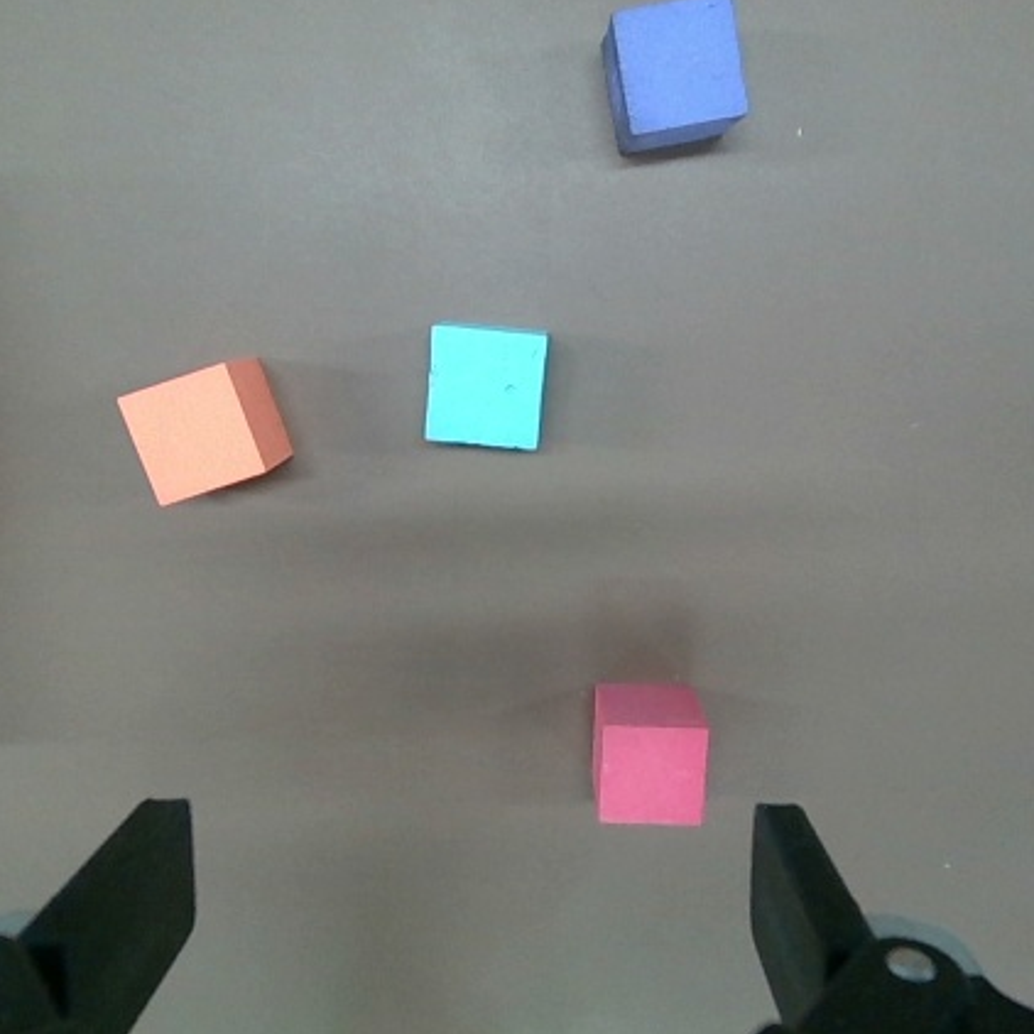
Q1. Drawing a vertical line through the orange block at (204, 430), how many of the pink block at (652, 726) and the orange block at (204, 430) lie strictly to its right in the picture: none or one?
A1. One.

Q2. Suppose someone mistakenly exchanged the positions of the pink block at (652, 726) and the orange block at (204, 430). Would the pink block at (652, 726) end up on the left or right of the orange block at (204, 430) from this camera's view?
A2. Left.

